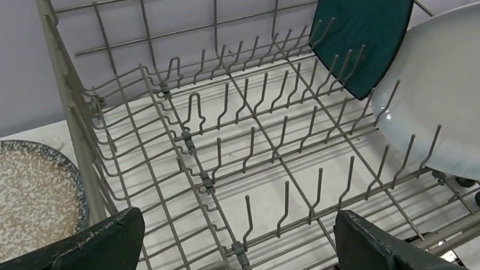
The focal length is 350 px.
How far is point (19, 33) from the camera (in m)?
0.440
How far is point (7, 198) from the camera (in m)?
0.468
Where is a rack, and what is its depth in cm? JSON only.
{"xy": [240, 147], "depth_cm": 53.6}
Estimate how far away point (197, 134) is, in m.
0.532
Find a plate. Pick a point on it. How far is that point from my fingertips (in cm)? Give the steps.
Where the fingertips would meet: at (237, 217), depth ≈ 14.9 cm
Plate: at (467, 66), depth ≈ 40.4 cm
Forward = object depth - fingertip depth = 40.4 - 14.9 = 25.5 cm
Right of the fingertips ≈ 25.9 cm
Down from the fingertips ≈ -14.6 cm
Straight-line distance = √(forward² + right² + down²) = √(25.5² + 25.9² + (-14.6)²) = 39.2 cm
